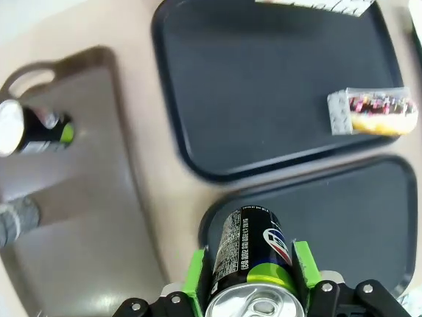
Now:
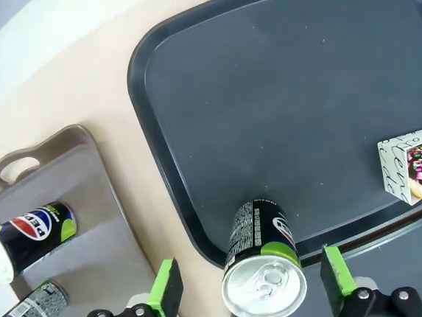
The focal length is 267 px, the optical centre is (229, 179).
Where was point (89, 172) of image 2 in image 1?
[98, 89]
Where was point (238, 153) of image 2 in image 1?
[223, 87]
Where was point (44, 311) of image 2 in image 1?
[18, 217]
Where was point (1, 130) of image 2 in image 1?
[19, 52]
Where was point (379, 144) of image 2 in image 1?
[328, 96]
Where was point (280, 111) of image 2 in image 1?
[257, 62]
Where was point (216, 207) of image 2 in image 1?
[199, 126]
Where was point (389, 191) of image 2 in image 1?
[335, 132]
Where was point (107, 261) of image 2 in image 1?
[93, 172]
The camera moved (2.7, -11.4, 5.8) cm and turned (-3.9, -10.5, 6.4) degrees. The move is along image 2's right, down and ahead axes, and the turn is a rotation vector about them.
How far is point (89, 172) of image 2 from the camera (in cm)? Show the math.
Match in image 1: (98, 89)
Lens distortion: too large to triangulate
Estimated depth ≈ 26.5 cm
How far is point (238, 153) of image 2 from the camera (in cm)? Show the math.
Match in image 1: (223, 87)
Lens distortion: too large to triangulate
Estimated depth ≈ 25.0 cm
